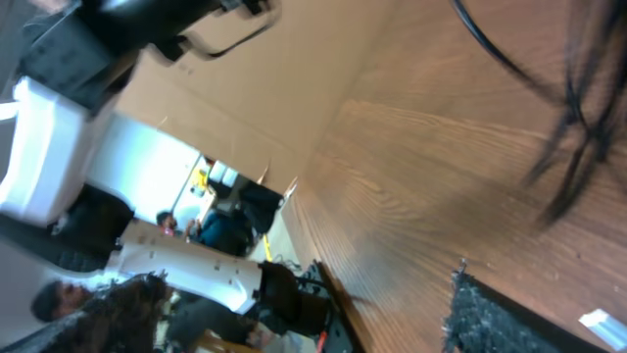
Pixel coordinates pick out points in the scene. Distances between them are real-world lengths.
d(point (245, 245), point (546, 201)): 368 cm.
nearer the camera, point (546, 201) or point (186, 125): Point (546, 201).
point (447, 132) depth from viewpoint: 52 cm.
point (233, 83) camera range: 94 cm.
measured distance point (268, 140) to point (447, 132): 61 cm.
point (395, 324)/point (245, 245) closer to camera: Point (395, 324).
